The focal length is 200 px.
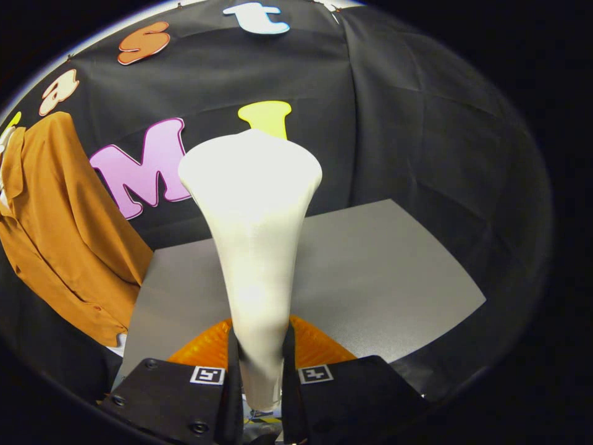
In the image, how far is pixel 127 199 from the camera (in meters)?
0.525

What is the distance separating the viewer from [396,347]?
172 mm

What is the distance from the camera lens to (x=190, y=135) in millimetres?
491

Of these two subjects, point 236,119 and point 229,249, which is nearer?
point 229,249

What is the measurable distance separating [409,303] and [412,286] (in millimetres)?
32

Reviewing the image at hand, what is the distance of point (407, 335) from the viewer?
0.595ft

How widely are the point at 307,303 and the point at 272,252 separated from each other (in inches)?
6.32

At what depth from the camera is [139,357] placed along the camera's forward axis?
0.481 ft

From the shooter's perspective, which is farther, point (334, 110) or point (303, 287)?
point (334, 110)

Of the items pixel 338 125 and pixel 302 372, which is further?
pixel 338 125

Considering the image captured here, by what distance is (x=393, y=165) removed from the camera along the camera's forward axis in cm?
65.5

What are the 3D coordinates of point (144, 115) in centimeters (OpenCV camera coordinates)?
(-42.6, -38.2, 38.8)

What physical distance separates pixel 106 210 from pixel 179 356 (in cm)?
27.3

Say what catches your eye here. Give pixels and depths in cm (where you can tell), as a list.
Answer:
- grey table (382, 272): 26.7 cm
- white garment steamer (252, 247): 11.4 cm
- black cloth wall (407, 123): 51.3 cm
- orange-brown shirt (58, 228)

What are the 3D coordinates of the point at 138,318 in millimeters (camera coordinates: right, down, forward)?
(-239, 172, 206)

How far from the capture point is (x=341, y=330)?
0.668 ft

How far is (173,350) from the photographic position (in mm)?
171

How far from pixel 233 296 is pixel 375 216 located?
340 millimetres
